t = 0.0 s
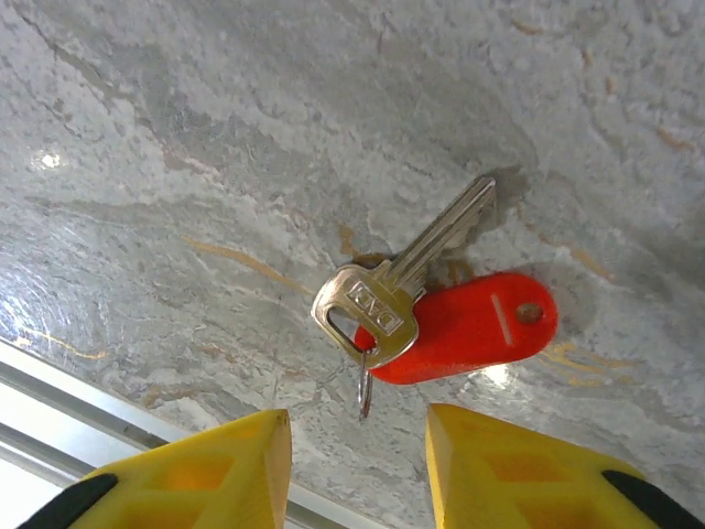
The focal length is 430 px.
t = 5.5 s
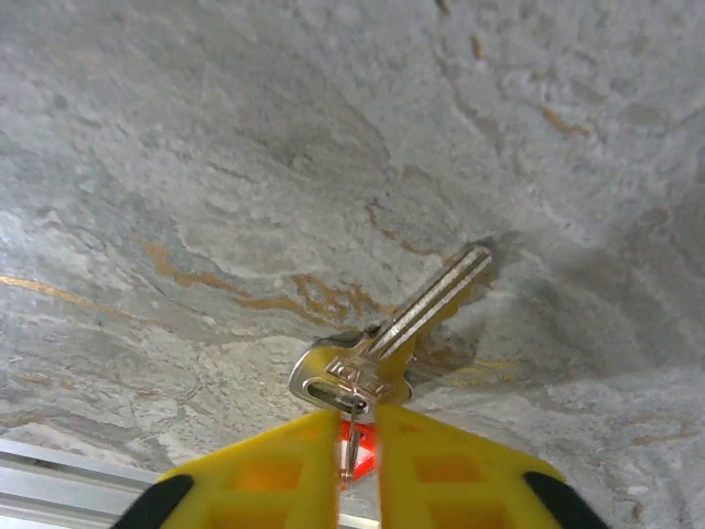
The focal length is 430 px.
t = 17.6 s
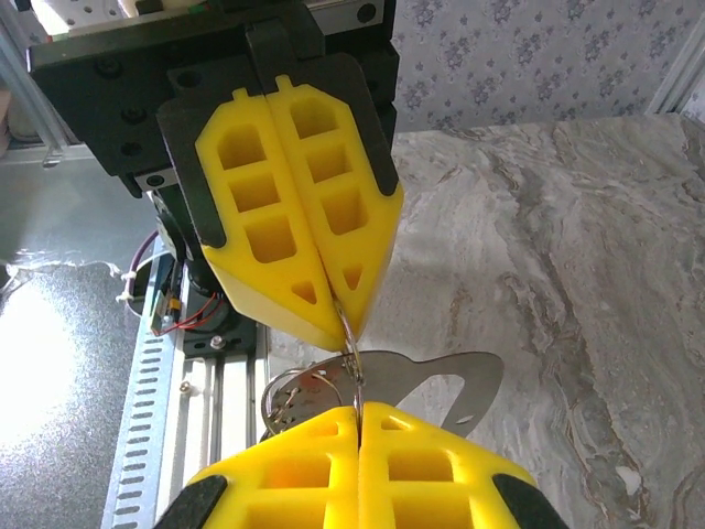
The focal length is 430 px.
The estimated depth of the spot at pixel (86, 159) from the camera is 61.6 cm.
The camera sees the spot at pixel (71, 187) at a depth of 57.5 cm.
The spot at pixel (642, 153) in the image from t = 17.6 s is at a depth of 65.1 cm.
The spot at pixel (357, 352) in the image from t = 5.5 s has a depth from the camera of 8.7 cm.
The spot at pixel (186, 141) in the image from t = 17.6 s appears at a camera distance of 10.3 cm.
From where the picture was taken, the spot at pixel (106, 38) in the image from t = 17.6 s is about 10.8 cm away.
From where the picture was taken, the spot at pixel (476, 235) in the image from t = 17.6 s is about 53.1 cm away.
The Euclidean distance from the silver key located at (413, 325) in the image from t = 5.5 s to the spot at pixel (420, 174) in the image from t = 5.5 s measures 3.1 cm.
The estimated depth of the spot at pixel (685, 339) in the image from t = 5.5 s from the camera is 8.3 cm.
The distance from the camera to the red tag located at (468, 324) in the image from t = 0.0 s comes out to 10.0 cm.
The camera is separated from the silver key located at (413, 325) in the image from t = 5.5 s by 8.3 cm.
